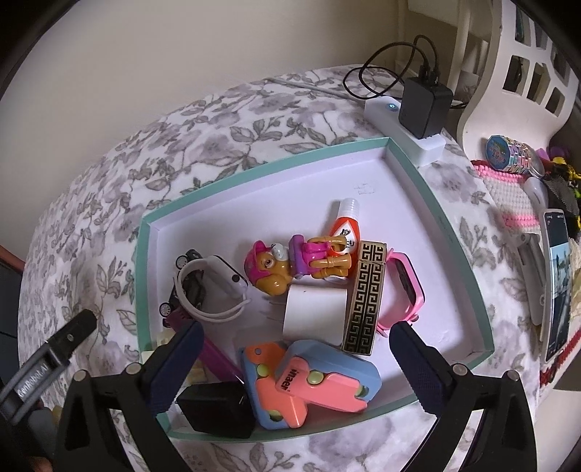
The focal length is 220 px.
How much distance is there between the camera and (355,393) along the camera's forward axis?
5.19 inches

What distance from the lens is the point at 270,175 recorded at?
0.722 feet

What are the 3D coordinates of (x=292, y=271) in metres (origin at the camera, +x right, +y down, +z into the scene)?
(-0.001, 0.010, 0.152)

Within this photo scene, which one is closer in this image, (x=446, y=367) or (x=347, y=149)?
(x=446, y=367)

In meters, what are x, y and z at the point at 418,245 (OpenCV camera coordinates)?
(0.115, -0.010, 0.185)

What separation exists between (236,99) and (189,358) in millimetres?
419

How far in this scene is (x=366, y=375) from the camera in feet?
0.422

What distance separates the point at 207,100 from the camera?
352 mm

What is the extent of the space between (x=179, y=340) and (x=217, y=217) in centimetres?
16.7

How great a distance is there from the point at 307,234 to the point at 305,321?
3.37 inches

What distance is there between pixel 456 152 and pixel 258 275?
298mm

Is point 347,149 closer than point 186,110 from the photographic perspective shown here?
Yes

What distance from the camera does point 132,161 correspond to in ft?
1.056

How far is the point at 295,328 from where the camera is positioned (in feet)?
0.488

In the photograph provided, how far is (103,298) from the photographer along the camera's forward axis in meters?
0.222

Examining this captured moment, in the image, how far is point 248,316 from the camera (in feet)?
0.604

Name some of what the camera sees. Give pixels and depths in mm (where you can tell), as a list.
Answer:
- blue-and-orange toy [312, 384]: 125 mm
- pink-and-white beaded mat [508, 189]
- black-and-gold patterned case [366, 297]: 146 mm
- pink-capped toy pup [271, 272]: 161 mm
- white watch [214, 280]
- shallow teal-rimmed box [435, 214]: 173 mm

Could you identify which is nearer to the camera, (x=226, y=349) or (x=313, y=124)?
(x=226, y=349)
